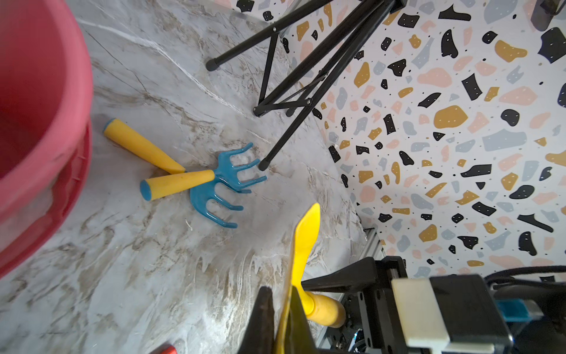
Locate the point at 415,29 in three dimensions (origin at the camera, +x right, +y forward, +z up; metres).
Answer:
(0.340, 0.497, 0.364)

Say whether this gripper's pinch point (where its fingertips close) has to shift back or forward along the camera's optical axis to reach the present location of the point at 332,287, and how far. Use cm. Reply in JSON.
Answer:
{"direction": "forward", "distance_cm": 10.7}

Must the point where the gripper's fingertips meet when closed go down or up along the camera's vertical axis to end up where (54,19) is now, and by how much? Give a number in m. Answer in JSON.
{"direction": "up", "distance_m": 0.133}

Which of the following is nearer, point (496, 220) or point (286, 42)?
point (496, 220)

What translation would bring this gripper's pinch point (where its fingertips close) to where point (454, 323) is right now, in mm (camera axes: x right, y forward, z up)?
(93, 9, -18)

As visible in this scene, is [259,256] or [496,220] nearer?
[259,256]

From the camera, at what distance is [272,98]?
1.324ft

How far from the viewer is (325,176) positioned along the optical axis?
586mm

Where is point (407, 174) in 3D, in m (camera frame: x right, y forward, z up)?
(0.393, 0.609, 0.029)

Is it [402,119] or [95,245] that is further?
[402,119]

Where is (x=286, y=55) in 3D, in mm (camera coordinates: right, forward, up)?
(21, 623, 379)

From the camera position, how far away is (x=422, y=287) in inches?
4.69

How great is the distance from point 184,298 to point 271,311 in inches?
9.74

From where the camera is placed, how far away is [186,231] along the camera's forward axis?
0.952 feet

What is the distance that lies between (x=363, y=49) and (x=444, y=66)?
20.6cm

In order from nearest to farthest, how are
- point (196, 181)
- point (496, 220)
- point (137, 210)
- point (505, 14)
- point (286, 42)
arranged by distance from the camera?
point (137, 210) < point (196, 181) < point (505, 14) < point (496, 220) < point (286, 42)

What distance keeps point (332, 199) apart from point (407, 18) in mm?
470

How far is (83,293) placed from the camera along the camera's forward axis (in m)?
0.20

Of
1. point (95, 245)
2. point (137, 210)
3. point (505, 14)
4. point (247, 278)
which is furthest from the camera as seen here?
point (505, 14)

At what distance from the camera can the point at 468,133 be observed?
504 millimetres

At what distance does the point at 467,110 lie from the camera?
19.34 inches

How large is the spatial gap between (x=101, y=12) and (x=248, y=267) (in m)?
0.43

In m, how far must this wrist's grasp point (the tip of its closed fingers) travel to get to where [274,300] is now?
0.30

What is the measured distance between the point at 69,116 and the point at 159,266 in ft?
0.69

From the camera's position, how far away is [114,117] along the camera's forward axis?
0.875 ft

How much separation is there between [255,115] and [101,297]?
375mm

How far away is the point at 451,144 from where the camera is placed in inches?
20.83
